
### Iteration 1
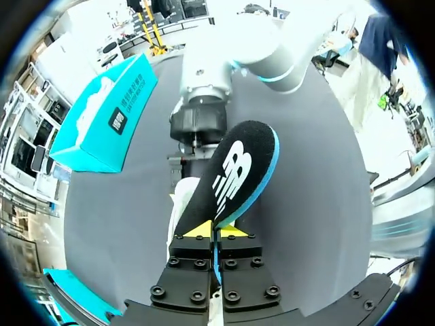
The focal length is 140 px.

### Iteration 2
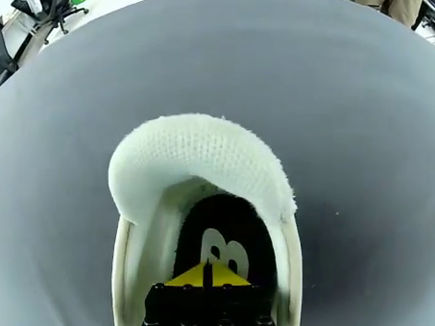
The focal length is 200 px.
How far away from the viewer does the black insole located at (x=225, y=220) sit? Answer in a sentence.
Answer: Measured from the camera, the black insole located at (x=225, y=220) is 4.0 inches away.
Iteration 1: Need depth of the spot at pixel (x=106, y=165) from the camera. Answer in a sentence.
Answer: Measured from the camera, the spot at pixel (x=106, y=165) is 10.2 inches away.
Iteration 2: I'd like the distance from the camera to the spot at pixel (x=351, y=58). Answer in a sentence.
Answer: The range from the camera to the spot at pixel (x=351, y=58) is 7.0 inches.
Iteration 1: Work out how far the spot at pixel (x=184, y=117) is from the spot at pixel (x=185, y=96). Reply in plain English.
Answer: Straight-line distance, the spot at pixel (x=184, y=117) to the spot at pixel (x=185, y=96): 3.3 inches.
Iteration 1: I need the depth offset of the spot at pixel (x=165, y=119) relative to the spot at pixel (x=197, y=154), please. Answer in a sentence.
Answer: The difference in camera distance, the spot at pixel (x=165, y=119) minus the spot at pixel (x=197, y=154), is 4.8 inches.
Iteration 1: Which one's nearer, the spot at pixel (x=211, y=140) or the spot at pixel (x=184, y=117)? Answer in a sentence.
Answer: Of the spot at pixel (x=211, y=140) and the spot at pixel (x=184, y=117), the lower depth value goes to the spot at pixel (x=184, y=117).
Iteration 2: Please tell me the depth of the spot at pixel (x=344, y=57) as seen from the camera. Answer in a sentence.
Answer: The spot at pixel (x=344, y=57) lies at roughly 7.1 inches from the camera.
